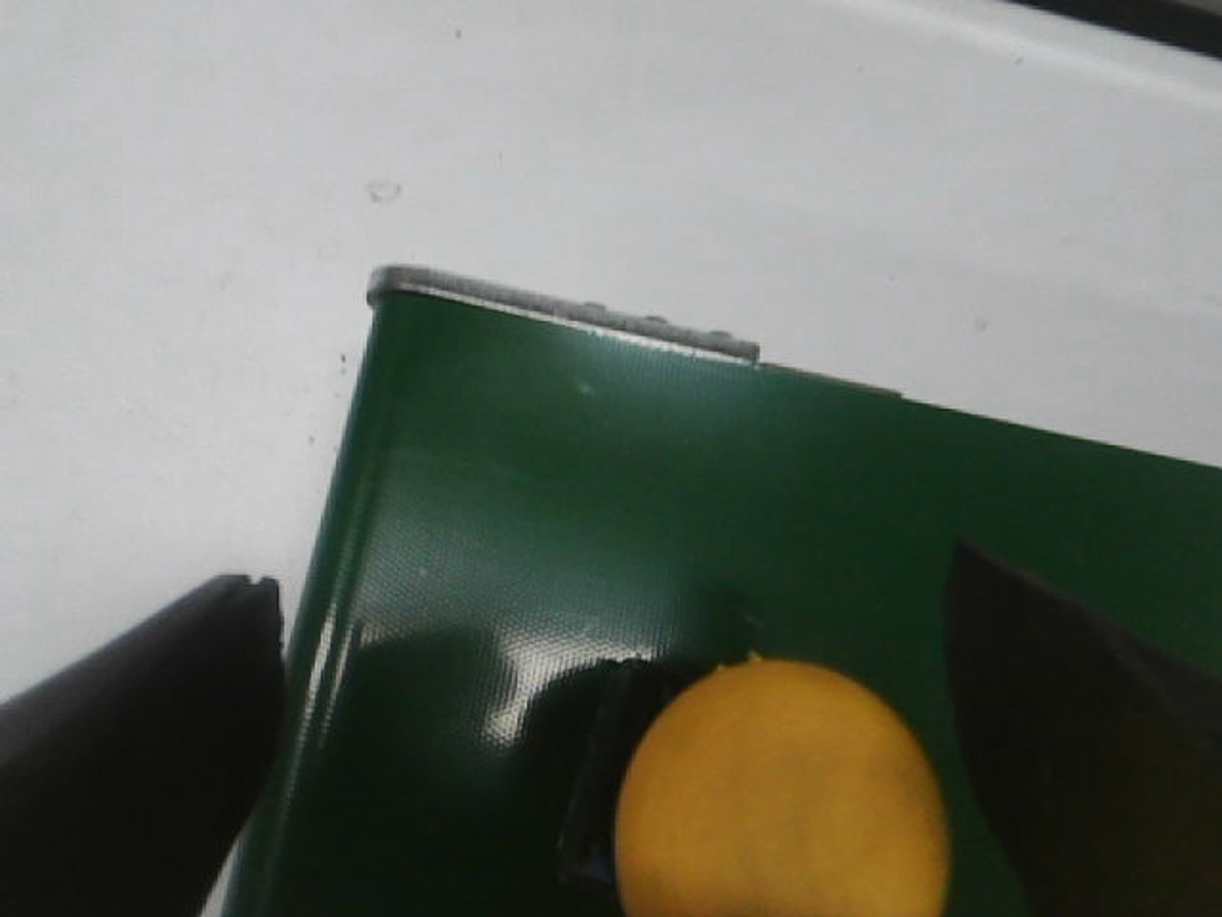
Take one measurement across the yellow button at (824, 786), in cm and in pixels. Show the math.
Physical size ≈ 3.8 cm
Edge pixels: (621, 786), (938, 786)
Apparent size = 938 − 621 = 317 px
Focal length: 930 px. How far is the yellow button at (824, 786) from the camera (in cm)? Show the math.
Depth = focal length × physical size / apparent size = 930 × 3.8 / 317 = 11.1 cm
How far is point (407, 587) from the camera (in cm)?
17.3
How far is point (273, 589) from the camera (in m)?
0.102
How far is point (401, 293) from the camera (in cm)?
18.4
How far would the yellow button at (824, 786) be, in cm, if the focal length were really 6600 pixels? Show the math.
Depth = focal length × physical size / apparent size = 6600 × 3.8 / 317 = 79.1 cm
